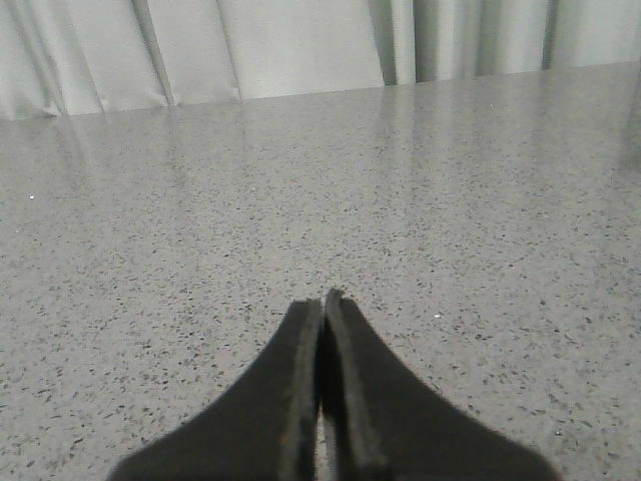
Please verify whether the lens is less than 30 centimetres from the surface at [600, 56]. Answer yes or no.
no

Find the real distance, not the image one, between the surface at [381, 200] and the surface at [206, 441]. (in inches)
11.5 inches

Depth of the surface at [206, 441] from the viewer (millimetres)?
63 millimetres

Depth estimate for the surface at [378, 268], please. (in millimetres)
270 millimetres

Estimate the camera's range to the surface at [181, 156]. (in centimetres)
47.0 centimetres

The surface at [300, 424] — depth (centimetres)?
7.1 centimetres

